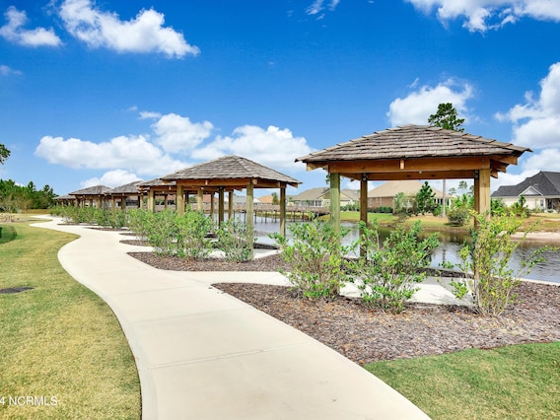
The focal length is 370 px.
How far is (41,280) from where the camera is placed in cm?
873

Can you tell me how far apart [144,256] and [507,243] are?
35.1ft

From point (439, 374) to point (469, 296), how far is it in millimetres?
4273

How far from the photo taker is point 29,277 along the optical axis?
29.8 feet

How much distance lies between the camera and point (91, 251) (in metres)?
13.8

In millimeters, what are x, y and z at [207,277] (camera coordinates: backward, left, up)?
(-9392, 1809, -1690)

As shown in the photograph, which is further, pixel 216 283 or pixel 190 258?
pixel 190 258

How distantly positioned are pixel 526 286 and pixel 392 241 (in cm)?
436

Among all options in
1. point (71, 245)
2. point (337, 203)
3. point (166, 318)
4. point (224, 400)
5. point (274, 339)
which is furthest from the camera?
point (71, 245)

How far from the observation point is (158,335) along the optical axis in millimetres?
5037

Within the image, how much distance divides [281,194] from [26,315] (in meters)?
10.5

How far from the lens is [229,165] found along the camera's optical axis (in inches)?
566

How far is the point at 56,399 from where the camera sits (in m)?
3.49

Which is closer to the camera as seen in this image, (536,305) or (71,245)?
(536,305)

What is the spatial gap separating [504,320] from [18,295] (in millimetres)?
8762

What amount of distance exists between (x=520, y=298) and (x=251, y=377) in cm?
629

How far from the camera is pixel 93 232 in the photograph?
77.3ft

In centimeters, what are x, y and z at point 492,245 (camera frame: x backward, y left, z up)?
(-625, -357, -59)

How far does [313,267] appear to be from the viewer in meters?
6.97

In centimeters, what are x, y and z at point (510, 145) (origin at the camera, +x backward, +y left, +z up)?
(-749, -464, 130)

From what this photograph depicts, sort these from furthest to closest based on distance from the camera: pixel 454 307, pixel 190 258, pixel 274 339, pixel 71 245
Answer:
pixel 71 245
pixel 190 258
pixel 454 307
pixel 274 339

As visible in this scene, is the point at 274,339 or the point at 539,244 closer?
the point at 274,339

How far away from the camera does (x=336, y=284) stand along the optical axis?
6974 mm
